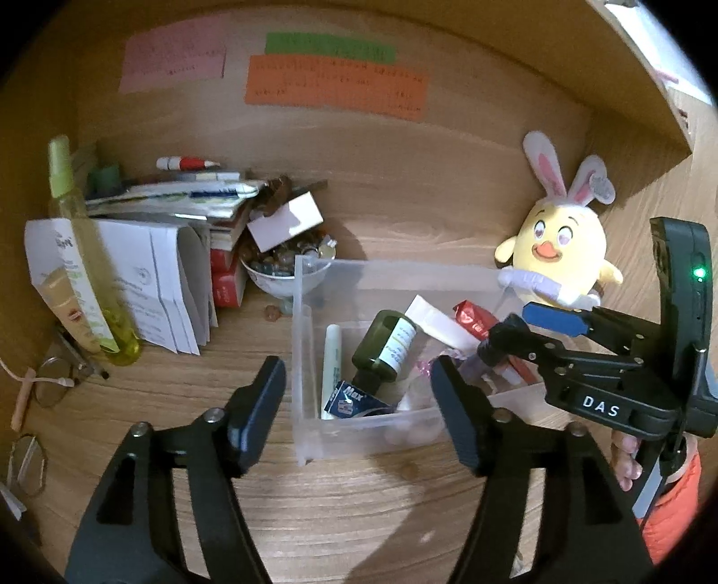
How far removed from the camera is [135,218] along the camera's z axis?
0.525ft

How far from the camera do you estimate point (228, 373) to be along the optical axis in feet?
0.735

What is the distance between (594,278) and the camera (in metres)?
0.282

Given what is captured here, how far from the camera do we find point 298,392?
14.1cm

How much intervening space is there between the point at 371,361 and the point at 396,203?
0.738 ft

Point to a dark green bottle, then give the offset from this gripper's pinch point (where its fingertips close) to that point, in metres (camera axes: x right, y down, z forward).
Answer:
(388, 353), offset (0.024, 0.015, 0.085)

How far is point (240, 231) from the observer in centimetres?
24.9

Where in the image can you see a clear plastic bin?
[302, 360]

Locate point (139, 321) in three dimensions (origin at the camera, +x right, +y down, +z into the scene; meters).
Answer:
(-0.213, 0.030, 0.205)

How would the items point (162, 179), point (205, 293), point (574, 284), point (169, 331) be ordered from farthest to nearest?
point (574, 284) > point (162, 179) > point (205, 293) > point (169, 331)

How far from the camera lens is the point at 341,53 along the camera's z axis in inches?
8.70

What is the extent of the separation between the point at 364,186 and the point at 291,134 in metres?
0.112

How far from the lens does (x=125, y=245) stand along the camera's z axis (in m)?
0.156

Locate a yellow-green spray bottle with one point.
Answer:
(85, 256)

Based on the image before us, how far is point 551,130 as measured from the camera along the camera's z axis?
30.0 centimetres

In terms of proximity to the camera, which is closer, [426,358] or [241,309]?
[426,358]

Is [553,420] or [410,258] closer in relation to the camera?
[553,420]

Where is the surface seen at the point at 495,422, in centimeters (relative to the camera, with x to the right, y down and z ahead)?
(4.3, 4.1, 7.2)

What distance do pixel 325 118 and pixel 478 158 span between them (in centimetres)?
21.2

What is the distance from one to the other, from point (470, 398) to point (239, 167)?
1.060 feet
